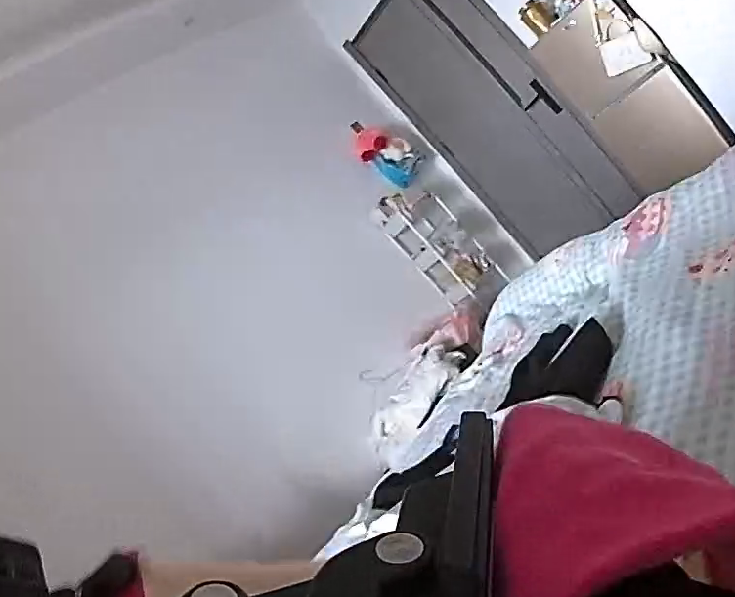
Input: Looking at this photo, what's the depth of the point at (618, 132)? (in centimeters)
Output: Relative to the camera, the point at (618, 132) sits at a depth of 228.4 cm.
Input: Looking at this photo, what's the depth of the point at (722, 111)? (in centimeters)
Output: Relative to the camera, the point at (722, 111) sits at a depth of 186.8 cm.
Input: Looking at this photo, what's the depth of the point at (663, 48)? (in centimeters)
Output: Relative to the camera, the point at (663, 48) sits at a depth of 193.1 cm.
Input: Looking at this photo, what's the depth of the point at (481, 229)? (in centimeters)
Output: Relative to the camera, the point at (481, 229) sits at a depth of 319.1 cm.
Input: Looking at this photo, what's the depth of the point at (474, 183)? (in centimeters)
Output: Relative to the camera, the point at (474, 183) sits at a depth of 325.7 cm.
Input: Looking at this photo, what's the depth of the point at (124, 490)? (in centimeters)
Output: Relative to the camera, the point at (124, 490) sits at a depth of 208.8 cm.
